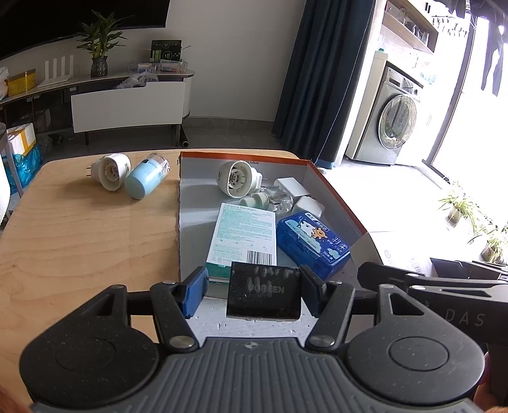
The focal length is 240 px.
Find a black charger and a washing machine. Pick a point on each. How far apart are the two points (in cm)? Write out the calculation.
Black charger: pixel (263, 293), depth ≈ 13.0 cm
Washing machine: pixel (394, 126), depth ≈ 156.1 cm
Offset in the image plane ≈ 135.5 cm
Depth offset = 156.1 − 13.0 = 143.1 cm
Straight-line distance = √(offset in the image plane² + depth offset²) = √(135.5² + 143.1²) = 197.1 cm
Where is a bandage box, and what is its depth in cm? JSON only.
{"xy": [244, 235], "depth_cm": 26.1}
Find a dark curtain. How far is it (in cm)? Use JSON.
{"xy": [321, 76], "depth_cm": 118.0}
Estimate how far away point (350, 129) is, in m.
1.356
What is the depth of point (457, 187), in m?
1.516
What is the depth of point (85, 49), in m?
0.905
